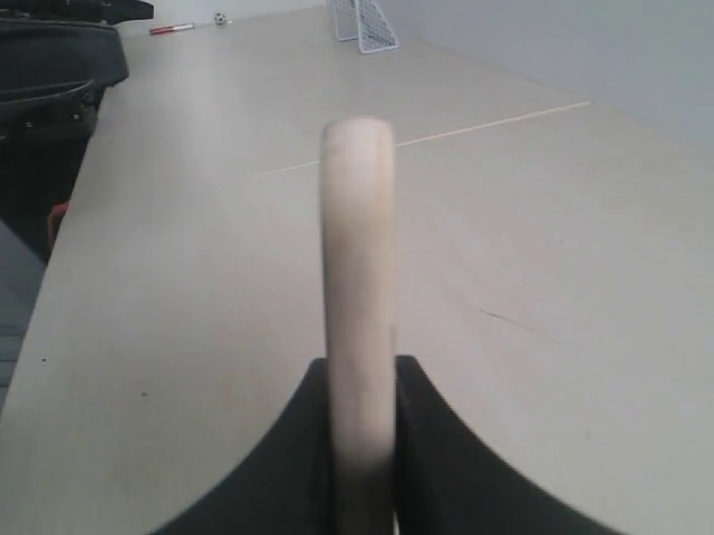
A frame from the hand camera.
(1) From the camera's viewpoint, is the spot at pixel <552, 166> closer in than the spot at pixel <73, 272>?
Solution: No.
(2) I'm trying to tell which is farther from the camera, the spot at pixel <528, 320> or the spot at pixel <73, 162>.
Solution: The spot at pixel <73, 162>.
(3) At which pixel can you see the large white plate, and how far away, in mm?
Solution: No large white plate in view.
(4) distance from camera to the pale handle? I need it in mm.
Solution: 80 mm.
